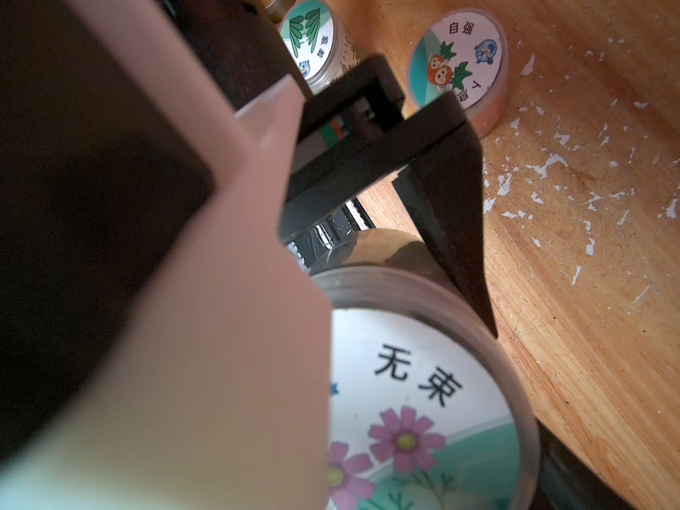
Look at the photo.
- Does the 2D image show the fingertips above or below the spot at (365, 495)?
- The fingertips appear above the spot at (365, 495) in the 2D image.
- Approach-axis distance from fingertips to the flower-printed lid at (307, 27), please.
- That'd be 304 mm.
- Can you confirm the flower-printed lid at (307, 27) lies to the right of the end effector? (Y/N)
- N.
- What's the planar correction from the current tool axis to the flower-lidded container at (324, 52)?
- Go 48 mm to the left and 126 mm up.
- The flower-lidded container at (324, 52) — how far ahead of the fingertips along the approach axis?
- 285 mm from the fingertips.
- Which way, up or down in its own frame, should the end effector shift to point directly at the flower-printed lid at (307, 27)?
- In the end effector's frame, the vertical direction toward the flower-printed lid at (307, 27) is up.
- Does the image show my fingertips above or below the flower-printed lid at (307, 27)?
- In the image, the fingertips are below the flower-printed lid at (307, 27).
